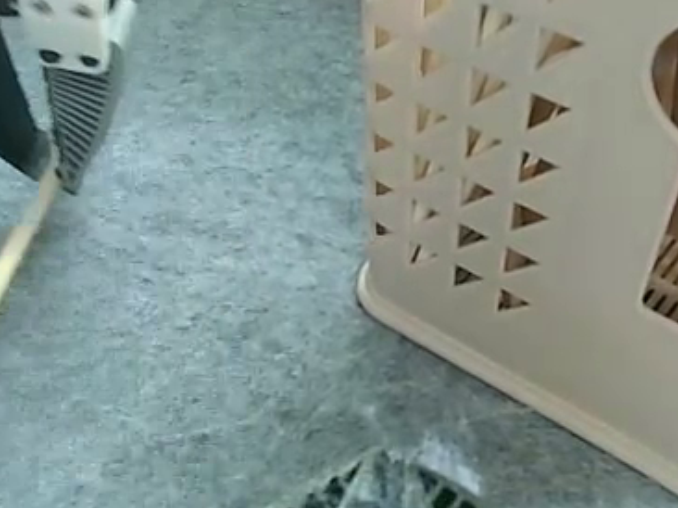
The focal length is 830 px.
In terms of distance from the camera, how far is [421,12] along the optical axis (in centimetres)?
19.7

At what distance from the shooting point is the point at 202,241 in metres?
0.299

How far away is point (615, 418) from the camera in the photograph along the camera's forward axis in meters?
0.227

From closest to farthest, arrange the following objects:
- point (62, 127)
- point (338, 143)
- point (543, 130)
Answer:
point (543, 130) → point (62, 127) → point (338, 143)

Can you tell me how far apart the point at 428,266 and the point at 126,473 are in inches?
4.00

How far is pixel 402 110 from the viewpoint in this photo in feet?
0.717

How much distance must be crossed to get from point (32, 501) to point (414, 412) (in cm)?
10.4

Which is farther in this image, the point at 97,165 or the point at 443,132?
the point at 97,165

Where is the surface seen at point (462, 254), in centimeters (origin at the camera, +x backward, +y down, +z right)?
(-23.4, 0.0, 3.5)

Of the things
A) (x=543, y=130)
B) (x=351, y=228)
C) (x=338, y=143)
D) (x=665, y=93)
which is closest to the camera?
(x=665, y=93)

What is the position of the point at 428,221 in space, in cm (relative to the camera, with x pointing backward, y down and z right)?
(-23.6, -0.9, 2.5)

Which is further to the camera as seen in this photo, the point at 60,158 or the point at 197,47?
the point at 197,47

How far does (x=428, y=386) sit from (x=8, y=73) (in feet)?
0.508

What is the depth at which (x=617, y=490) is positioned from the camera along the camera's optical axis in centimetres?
22.4

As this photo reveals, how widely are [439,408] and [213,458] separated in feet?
0.217

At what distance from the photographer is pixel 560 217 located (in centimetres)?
20.1

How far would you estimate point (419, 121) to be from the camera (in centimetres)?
21.8

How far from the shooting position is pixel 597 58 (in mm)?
171

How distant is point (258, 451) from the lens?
0.236 m

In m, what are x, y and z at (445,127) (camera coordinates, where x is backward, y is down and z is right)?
(-0.211, -0.032, 0.027)

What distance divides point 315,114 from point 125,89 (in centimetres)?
8.0

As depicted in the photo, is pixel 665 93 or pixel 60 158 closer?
pixel 665 93

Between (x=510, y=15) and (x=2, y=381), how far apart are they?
0.176m
